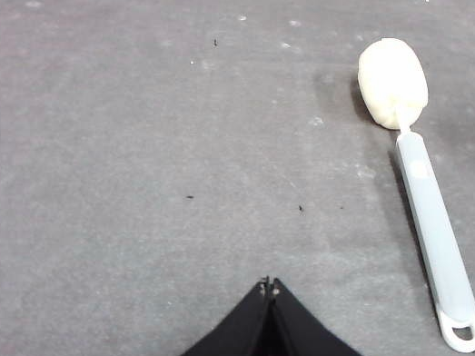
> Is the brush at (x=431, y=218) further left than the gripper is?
no
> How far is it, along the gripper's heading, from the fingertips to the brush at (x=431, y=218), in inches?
4.5 in
